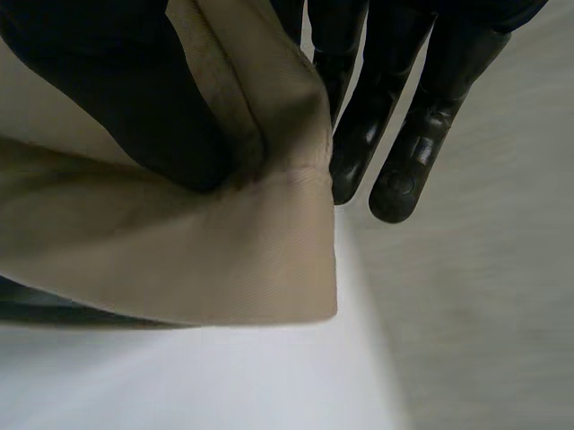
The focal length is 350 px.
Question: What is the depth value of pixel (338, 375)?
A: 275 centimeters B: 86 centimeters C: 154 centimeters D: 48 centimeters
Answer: D

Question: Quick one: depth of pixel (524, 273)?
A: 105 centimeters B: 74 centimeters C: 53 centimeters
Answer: C

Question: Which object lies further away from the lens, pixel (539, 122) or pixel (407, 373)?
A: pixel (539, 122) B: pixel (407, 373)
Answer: B

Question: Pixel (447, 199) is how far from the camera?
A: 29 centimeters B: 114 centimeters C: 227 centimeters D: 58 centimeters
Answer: D

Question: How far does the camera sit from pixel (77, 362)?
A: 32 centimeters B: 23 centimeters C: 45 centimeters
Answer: B

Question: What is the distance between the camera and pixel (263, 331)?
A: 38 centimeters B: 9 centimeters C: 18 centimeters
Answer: A

